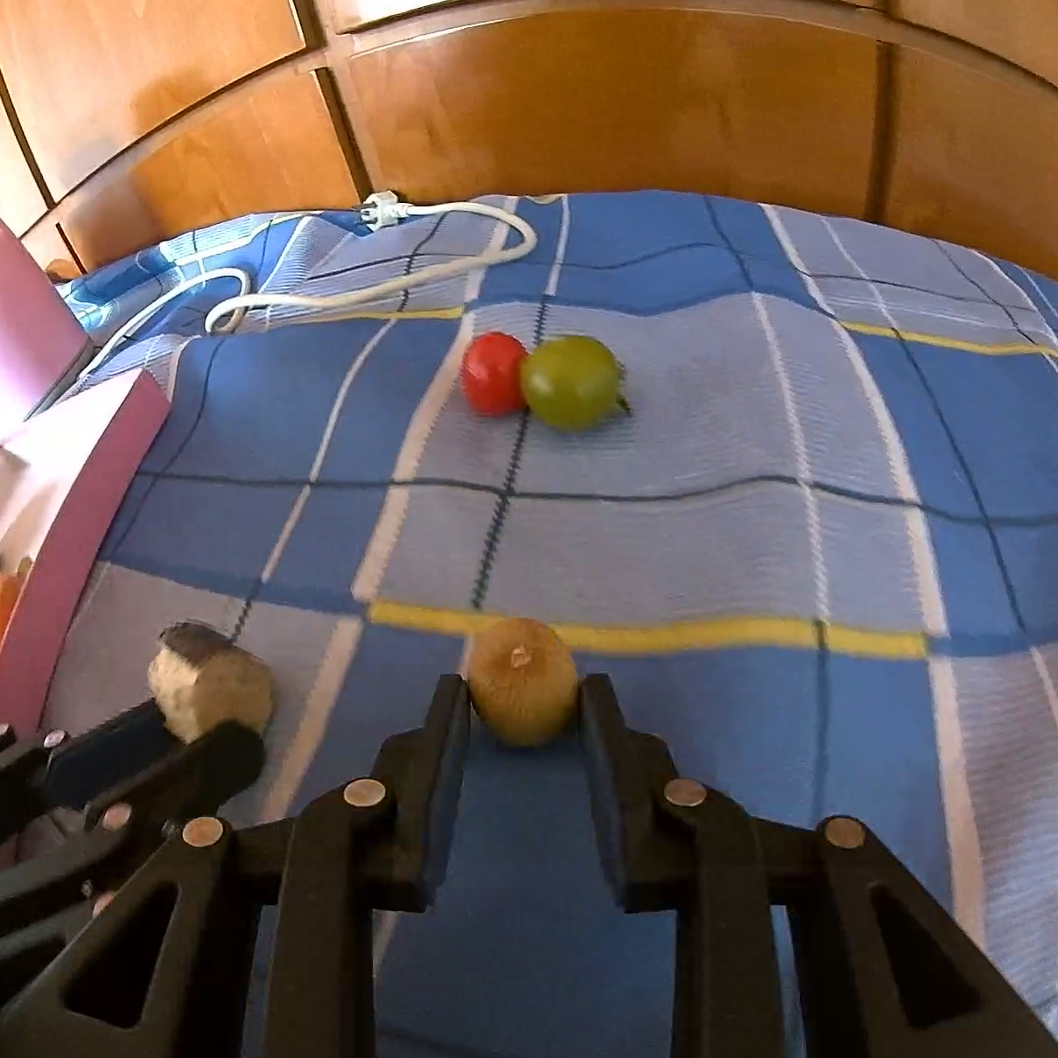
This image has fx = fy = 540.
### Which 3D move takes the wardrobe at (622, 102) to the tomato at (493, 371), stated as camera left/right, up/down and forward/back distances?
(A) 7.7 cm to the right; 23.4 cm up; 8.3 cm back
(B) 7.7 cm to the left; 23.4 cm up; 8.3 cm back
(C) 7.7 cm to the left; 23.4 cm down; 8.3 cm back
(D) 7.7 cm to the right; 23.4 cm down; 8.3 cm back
C

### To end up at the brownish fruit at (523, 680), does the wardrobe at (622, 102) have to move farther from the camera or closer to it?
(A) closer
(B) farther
A

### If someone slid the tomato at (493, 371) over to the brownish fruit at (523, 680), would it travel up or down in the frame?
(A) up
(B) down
B

